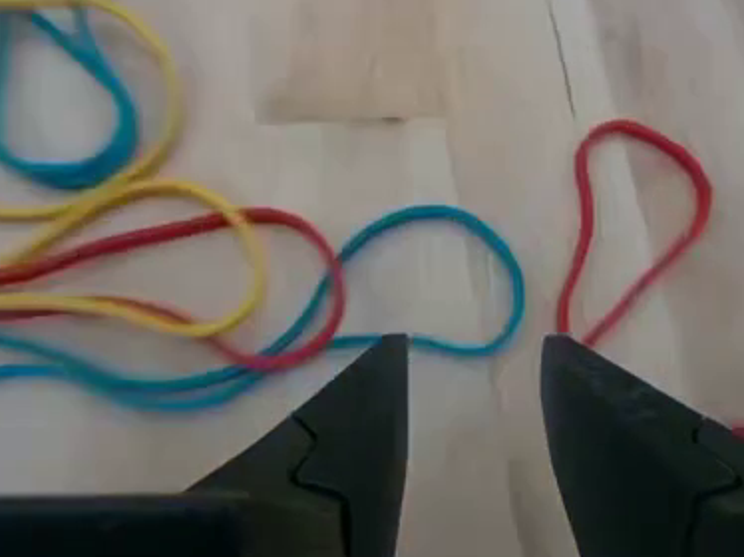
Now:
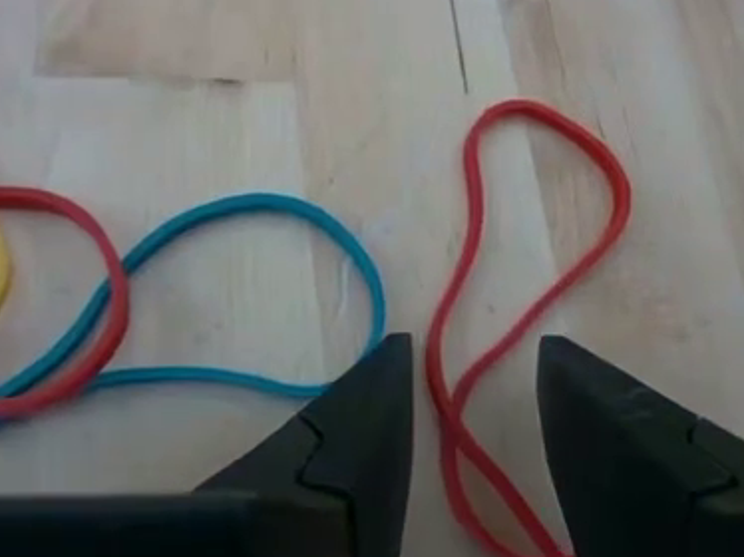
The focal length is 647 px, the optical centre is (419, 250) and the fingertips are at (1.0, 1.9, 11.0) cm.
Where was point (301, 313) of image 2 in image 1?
[461, 294]
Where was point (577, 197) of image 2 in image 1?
[668, 198]
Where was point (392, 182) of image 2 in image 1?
[522, 191]
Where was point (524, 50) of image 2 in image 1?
[619, 76]
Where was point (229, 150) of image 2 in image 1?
[399, 172]
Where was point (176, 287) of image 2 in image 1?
[372, 277]
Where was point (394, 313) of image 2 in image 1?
[531, 292]
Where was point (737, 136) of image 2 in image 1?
out of view
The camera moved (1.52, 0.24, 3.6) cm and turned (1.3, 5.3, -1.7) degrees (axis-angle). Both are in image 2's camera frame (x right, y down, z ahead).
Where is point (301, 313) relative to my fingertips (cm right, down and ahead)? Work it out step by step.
Match in image 1: (461, 294)
Lens distortion: small
With the camera's turn undone = (461, 294) rotated by (-1.3, -5.3, 1.7) degrees = (400, 309)
Parallax in x = 400 - 301 = 99 px
Pixels from centre = 400 - 419 = -19 px
Depth = (focal length * move right - pixels from centre * move ahead) / parallax = (647 * 1.52 - (-19) * 3.6) / 99 = (983.44 - (-68.4)) / 99 = 1051.84 / 99 = 10.6 cm
Right of the camera = (x - centre x) * depth / focal length = (301 - 419) * 10.6 / 647 = -1.9 cm
Down from the camera = (y - centre y) * depth / focal length = (313 - 250) * 10.6 / 647 = 1.0 cm
Offset = (right, down, depth) - fingertips = (-1.9, 1.0, 10.6) - (1.0, 1.9, 11.0) = (-2.9, -0.9, -0.4) cm
Between the fingers? maybe
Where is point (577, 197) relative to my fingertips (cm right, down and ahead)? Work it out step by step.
Match in image 1: (668, 198)
Lens distortion: small
With the camera's turn undone = (668, 198) rotated by (-1.3, -5.3, 1.7) degrees = (602, 220)
Parallax in x = 602 - 577 = 25 px
Pixels from centre = 602 - 419 = 183 px
Depth = (focal length * move right - pixels from centre * move ahead) / parallax = (647 * 1.52 - 183 * 3.6) / 25 = (983.44 - 658.8) / 25 = 324.64 / 25 = 13.0 cm
Right of the camera = (x - centre x) * depth / focal length = (577 - 419) * 13.0 / 647 = 3.2 cm
Down from the camera = (y - centre y) * depth / focal length = (197 - 250) * 13.0 / 647 = -1.1 cm
Offset = (right, down, depth) - fingertips = (3.2, -1.1, 13.0) - (1.0, 1.9, 11.0) = (2.2, -3.0, 2.0) cm
Between the fingers? no
